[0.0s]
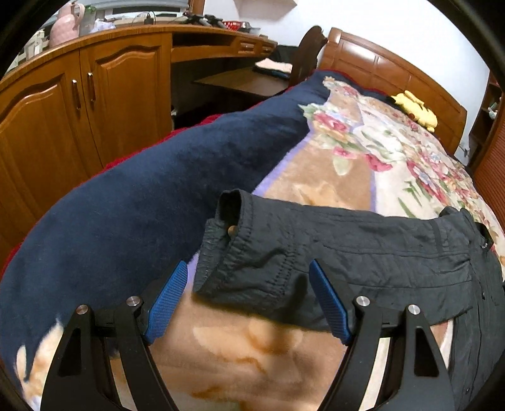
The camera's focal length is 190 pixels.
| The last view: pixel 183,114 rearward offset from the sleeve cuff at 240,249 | 77.5 centimeters |
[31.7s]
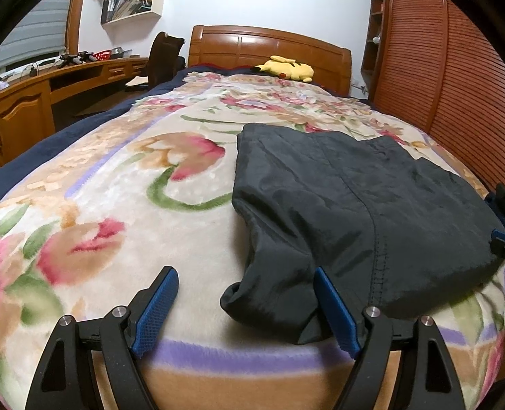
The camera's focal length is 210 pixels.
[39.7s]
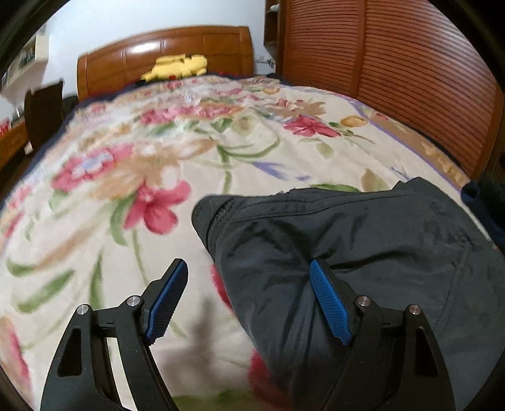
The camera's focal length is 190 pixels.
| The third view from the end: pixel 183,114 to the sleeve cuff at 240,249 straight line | 99.9 centimeters |
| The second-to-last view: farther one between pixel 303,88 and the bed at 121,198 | pixel 303,88 |
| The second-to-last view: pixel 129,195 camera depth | 16.9 centimeters |
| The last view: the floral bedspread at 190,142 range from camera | 32.9 centimeters |
